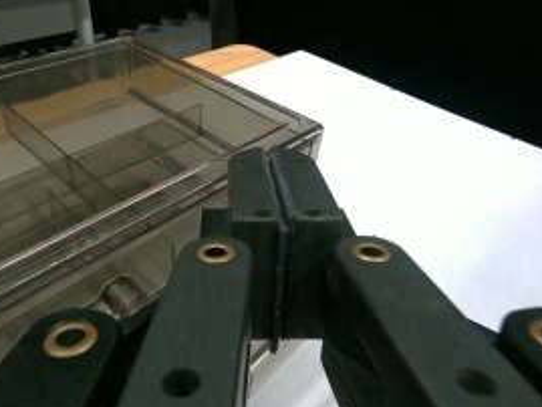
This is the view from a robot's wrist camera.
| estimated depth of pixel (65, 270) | 11 centimetres |
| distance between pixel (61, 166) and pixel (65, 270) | 8 centimetres |
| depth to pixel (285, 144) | 17 centimetres |
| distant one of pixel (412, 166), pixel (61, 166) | Pixel (412, 166) |
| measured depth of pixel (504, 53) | 84 centimetres |
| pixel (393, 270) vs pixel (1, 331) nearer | Pixel (393, 270) |
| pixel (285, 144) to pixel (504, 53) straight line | 83 centimetres |
